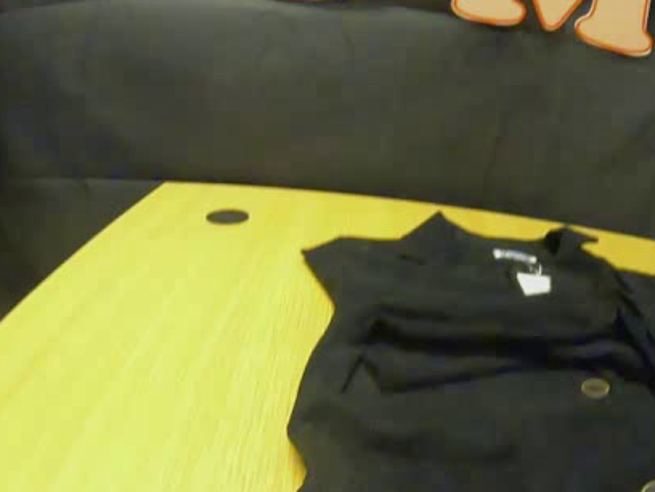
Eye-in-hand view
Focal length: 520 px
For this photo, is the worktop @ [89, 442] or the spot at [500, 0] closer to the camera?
The worktop @ [89, 442] is closer.
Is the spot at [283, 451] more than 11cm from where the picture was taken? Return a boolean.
true
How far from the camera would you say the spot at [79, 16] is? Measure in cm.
67.7cm from the camera.
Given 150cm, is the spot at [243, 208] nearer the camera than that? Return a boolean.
true
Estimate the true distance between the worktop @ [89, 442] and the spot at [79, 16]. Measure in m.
Around 0.753m.
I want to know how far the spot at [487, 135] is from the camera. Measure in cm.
73.5cm from the camera.
